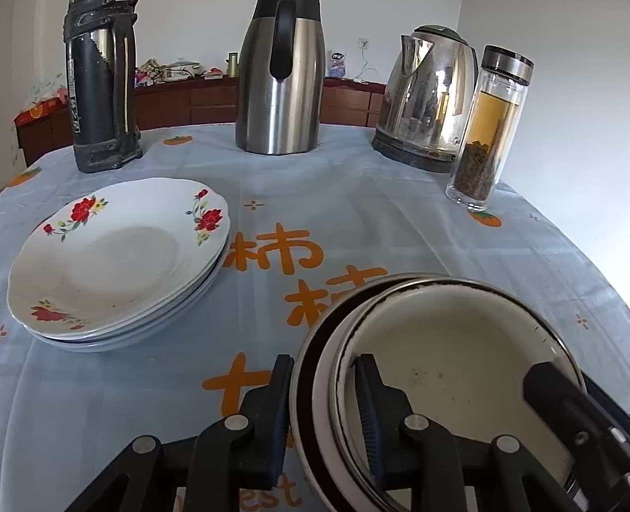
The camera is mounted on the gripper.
Which of the spot at (540, 141) and the spot at (394, 90) is the camera farther from? Tell me briefly.
That's the spot at (540, 141).
Distance of the spot at (457, 305) from the lens (inches)? Tell me briefly.
4.9 in.
The spot at (332, 470) is how far from the spot at (540, 141) (inches)? Tell me briefly.
They're about 79.8 in apart.
Is it the case that the spot at (489, 339) lies farther from the camera than the spot at (332, 470)? Yes or no?
Yes.
